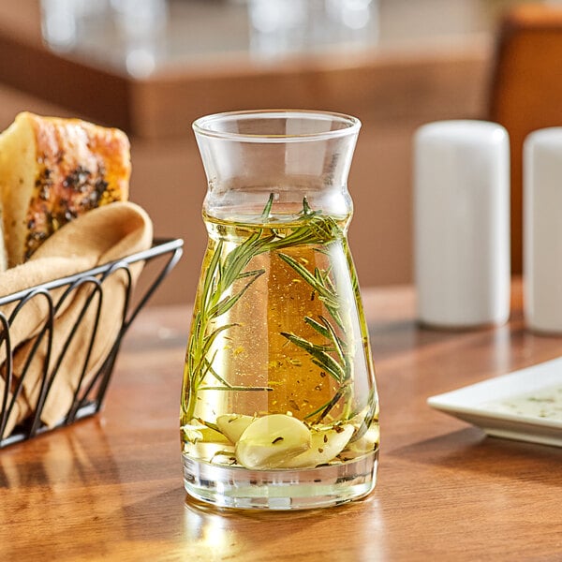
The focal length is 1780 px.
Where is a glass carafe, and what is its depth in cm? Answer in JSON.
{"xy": [279, 321], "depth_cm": 56.3}
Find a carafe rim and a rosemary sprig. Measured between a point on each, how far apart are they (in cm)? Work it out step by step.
Carafe rim: pixel (248, 114), depth ≈ 59.3 cm
Rosemary sprig: pixel (227, 298), depth ≈ 56.9 cm
Difference in the image plane ≈ 6.1 cm
Depth difference = 59.3 - 56.9 = 2.4 cm
Straight-line distance = sqrt(difference in the image plane^2 + depth difference^2) = sqrt(6.1^2 + 2.4^2) = 6.6 cm
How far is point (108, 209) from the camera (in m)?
0.690
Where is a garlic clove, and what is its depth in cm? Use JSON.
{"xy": [272, 441], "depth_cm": 55.9}
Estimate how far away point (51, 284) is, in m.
0.649
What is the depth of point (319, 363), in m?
0.563
